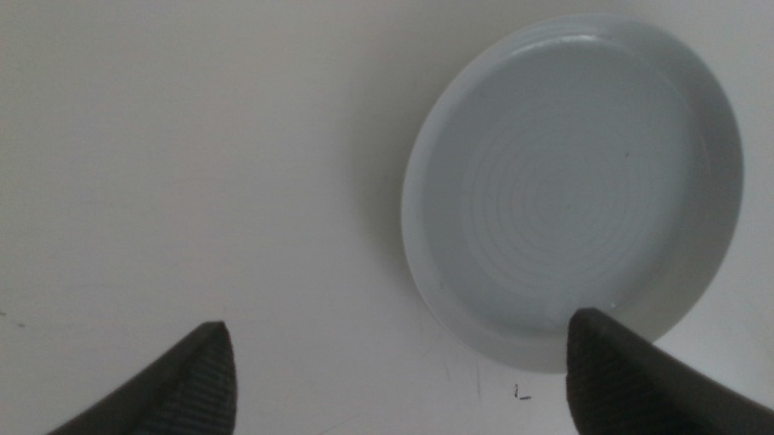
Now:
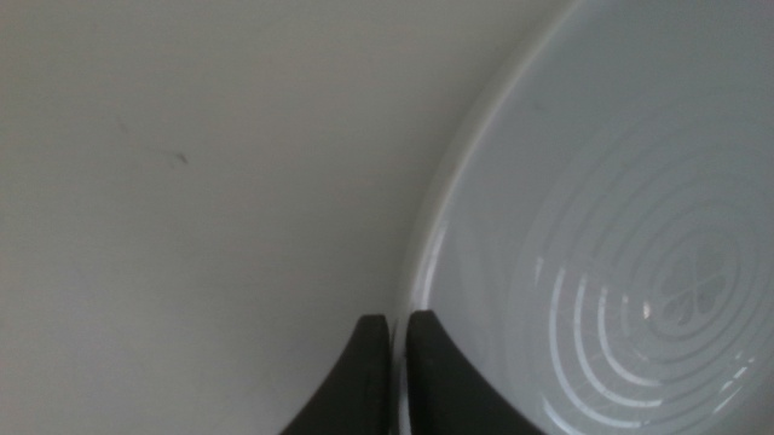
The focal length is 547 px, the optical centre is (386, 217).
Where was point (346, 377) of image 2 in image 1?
on the gripper
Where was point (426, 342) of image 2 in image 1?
on the gripper
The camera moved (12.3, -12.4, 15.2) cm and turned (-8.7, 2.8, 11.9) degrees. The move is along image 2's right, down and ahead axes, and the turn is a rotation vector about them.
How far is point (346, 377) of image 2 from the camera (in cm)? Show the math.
In image 1: it moves with the camera, so can't triangulate
Estimated depth ≈ 9.0 cm
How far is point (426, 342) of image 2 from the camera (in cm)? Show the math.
In image 1: it moves with the camera, so can't triangulate
Estimated depth ≈ 10.2 cm
